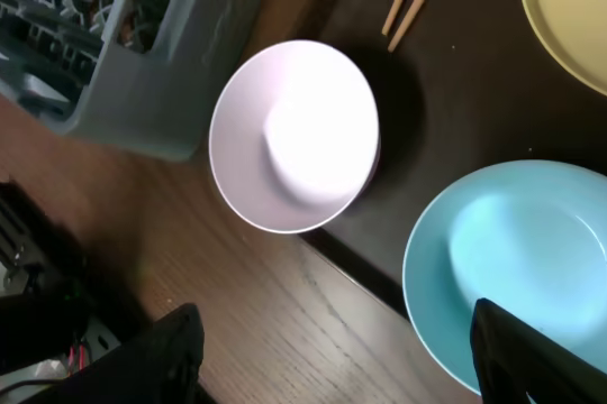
The Euclidean distance from the gripper fingertips to the light blue bowl @ (538,237) is sixteen centimetres.
